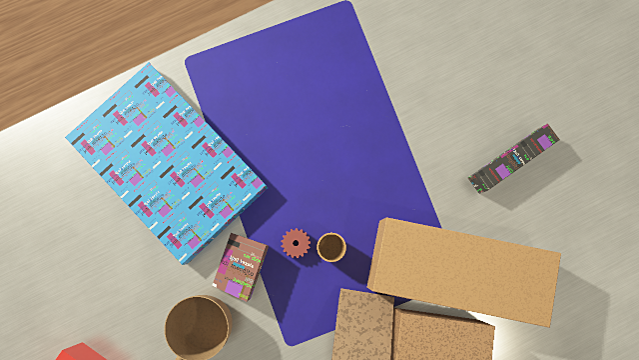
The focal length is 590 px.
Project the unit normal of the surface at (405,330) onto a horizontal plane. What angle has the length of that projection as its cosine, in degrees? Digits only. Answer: 89
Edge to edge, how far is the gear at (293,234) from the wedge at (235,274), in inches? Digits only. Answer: 0.7
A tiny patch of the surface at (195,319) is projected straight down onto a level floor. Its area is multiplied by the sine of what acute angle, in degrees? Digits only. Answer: 90
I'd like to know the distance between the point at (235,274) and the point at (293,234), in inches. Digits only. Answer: 3.6
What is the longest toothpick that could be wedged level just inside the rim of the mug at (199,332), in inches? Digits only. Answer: 3.0
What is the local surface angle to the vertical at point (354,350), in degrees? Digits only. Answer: 59
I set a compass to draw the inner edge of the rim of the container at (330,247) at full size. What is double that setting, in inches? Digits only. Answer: 1.3
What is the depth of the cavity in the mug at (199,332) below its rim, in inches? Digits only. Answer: 2.6
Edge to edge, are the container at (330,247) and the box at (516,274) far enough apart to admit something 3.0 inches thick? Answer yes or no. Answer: No.
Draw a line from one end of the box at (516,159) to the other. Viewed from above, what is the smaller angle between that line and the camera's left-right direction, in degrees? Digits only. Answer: 35
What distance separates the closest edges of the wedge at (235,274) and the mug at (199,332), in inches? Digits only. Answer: 0.5
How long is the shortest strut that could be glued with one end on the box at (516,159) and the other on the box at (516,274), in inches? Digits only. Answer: 2.5
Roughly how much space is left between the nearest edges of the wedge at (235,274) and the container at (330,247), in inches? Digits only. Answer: 2.6
